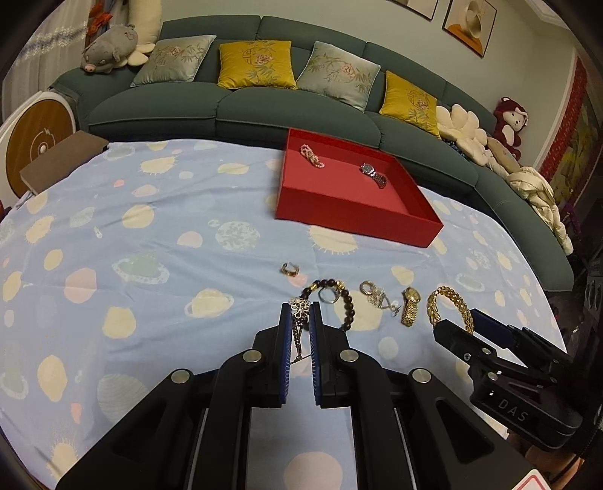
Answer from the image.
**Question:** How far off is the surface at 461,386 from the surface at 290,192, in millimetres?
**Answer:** 302 millimetres.

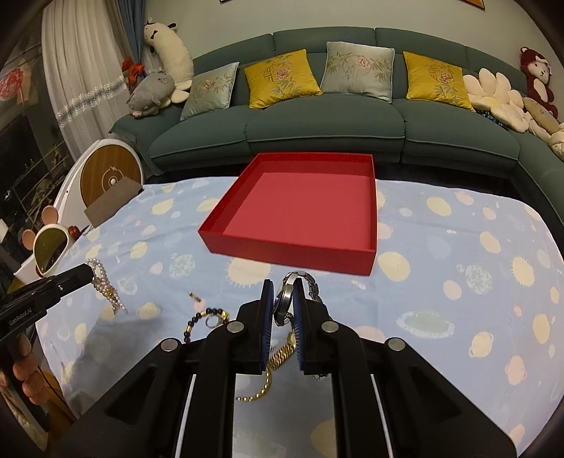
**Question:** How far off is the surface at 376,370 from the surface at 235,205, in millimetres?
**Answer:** 363 millimetres.

